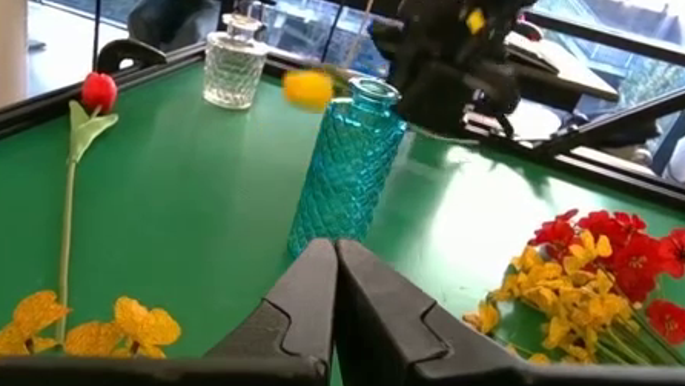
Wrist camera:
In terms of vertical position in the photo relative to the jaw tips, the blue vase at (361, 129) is further up.
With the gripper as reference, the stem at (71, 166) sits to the left.
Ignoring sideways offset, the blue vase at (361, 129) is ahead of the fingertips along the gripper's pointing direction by 22.0cm.
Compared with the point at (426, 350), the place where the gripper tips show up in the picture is higher.
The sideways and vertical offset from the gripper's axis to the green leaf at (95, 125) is 18.6cm left and 6.3cm down.
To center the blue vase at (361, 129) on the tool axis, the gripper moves 4.3cm right and 2.9cm down.
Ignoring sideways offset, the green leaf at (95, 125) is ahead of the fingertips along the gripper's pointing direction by 36.2cm.
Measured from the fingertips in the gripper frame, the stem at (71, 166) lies 18.4cm left, 8.0cm down and 29.2cm forward.
